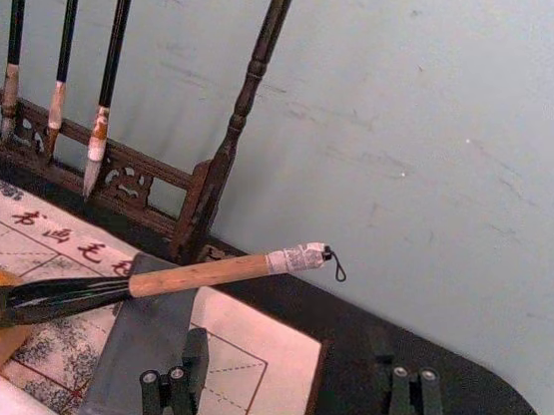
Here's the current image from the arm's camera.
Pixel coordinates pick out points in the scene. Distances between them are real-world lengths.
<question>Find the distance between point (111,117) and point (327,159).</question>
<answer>25.2 centimeters.</answer>
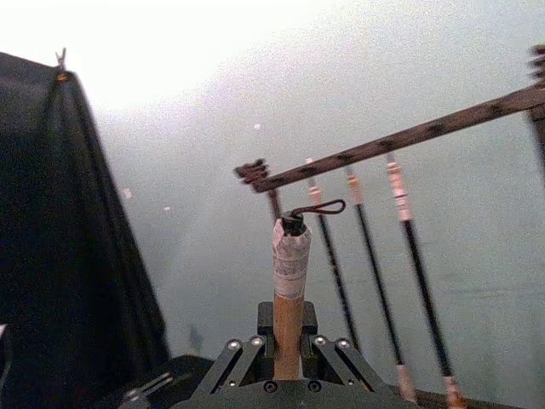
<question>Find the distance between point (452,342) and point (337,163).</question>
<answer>27.3 centimeters.</answer>
